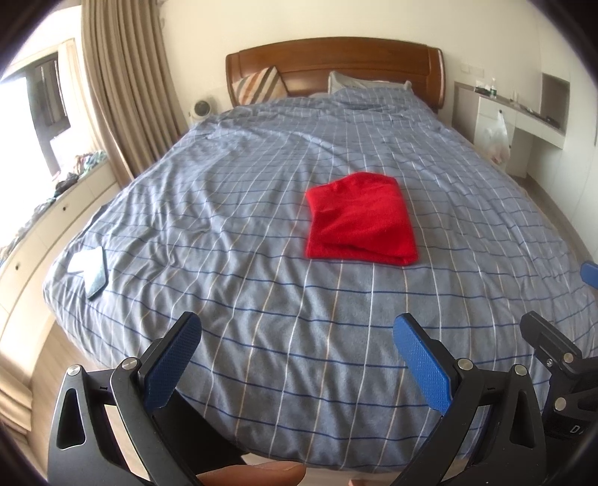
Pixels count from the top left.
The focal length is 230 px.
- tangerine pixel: not in view
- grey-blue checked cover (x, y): (239, 209)
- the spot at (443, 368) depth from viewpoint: 6.2 cm
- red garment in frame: yep
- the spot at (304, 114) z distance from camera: 113.0 cm
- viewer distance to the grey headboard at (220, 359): not in view
